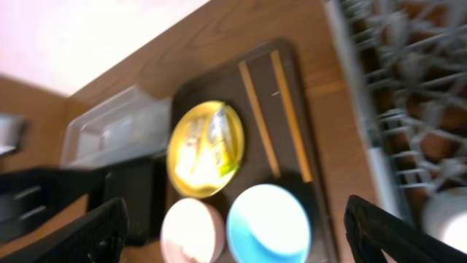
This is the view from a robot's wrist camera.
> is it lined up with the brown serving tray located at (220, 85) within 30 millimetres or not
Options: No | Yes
No
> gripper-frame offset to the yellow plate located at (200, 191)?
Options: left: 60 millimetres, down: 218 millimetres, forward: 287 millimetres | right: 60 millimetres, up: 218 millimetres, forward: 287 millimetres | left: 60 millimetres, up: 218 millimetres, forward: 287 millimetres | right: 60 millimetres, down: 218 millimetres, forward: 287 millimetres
left: 60 millimetres, down: 218 millimetres, forward: 287 millimetres
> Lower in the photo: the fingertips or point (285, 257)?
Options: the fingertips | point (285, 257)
point (285, 257)
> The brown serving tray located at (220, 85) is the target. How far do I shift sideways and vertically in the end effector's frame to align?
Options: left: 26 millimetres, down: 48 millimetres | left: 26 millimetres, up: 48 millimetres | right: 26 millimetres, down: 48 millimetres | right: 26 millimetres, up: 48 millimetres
left: 26 millimetres, down: 48 millimetres
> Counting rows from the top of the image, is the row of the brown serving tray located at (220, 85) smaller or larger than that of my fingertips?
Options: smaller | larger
smaller
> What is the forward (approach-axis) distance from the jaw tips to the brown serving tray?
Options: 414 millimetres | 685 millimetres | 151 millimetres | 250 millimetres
414 millimetres
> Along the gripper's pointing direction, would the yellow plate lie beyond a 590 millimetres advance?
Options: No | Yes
No
